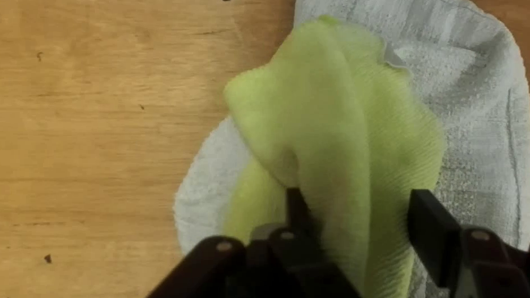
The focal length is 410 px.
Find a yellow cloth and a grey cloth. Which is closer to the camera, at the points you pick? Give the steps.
Yellow cloth: pixel (341, 132), depth ≈ 15.9 cm
Grey cloth: pixel (449, 42), depth ≈ 24.6 cm
Compare the depths: 15.9 < 24.6
Answer: yellow cloth
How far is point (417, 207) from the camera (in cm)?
15.8
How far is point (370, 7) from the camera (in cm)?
24.6
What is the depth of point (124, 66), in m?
0.240
